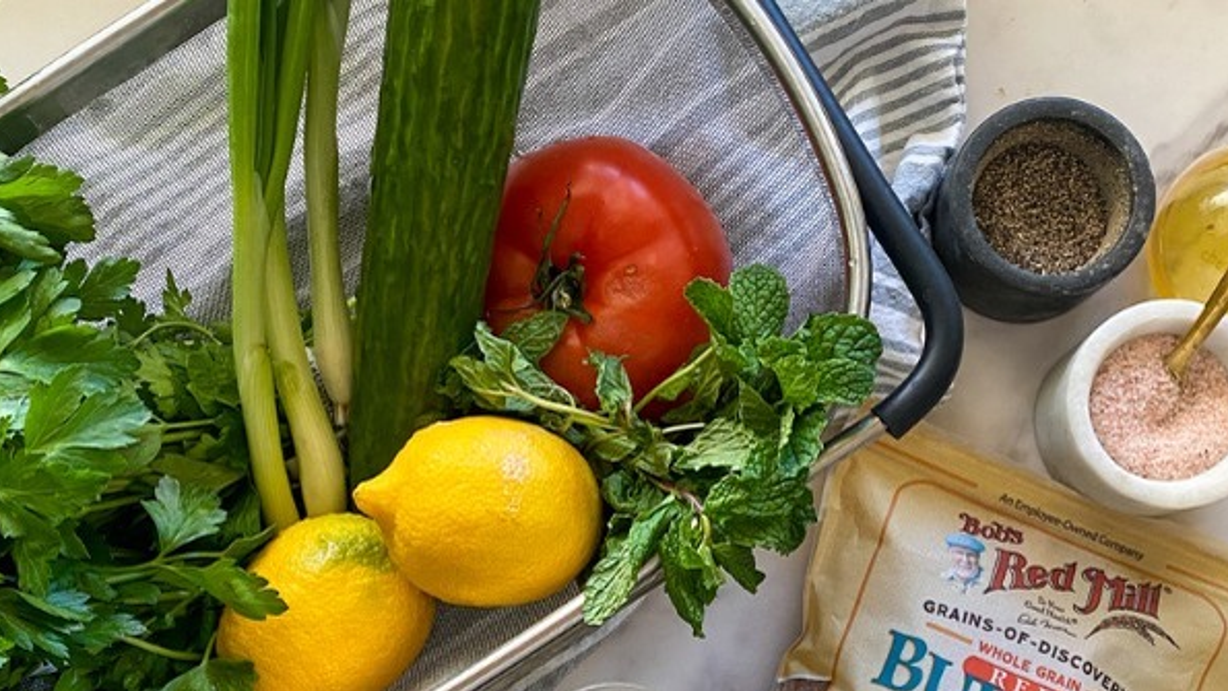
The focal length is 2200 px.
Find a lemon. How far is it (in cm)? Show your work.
Pixel: (486, 510)
Endpoints: (356, 498), (599, 522)
Apparent size = √((599 − 356)² + (522 − 498)²) = 244 px
Real size ≈ 7.1 cm
Distance = focal length × real size ÷ apparent size = 2200 × 7.1 ÷ 244 = 64.0 cm
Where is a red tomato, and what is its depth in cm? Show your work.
Pixel: (614, 258)
Endpoints: (558, 143), (665, 409)
Apparent size = √((665 − 558)² + (409 − 143)²) = 287 px
Real size ≈ 8.9 cm
Distance = focal length × real size ÷ apparent size = 2200 × 8.9 ÷ 287 = 68.2 cm
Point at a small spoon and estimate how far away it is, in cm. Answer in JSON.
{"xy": [1226, 291], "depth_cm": 70.4}
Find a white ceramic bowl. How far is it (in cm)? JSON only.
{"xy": [1092, 456], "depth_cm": 71.3}
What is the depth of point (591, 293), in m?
0.69
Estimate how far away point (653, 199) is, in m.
0.68
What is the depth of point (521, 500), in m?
0.63
